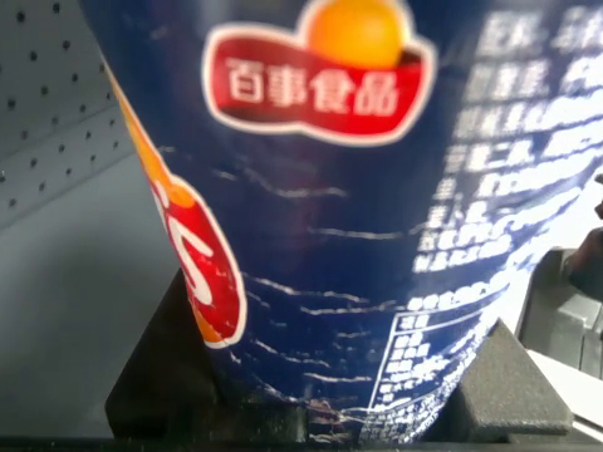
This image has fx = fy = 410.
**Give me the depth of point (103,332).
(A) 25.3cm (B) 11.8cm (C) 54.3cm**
(A)

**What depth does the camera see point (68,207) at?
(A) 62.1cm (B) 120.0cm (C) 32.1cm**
(C)

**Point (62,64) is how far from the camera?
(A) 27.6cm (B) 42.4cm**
(A)

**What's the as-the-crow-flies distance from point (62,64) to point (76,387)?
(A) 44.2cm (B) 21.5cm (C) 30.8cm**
(B)

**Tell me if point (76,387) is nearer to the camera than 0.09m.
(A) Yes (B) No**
(B)

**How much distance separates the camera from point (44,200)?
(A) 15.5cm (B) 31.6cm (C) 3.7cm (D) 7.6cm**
(B)

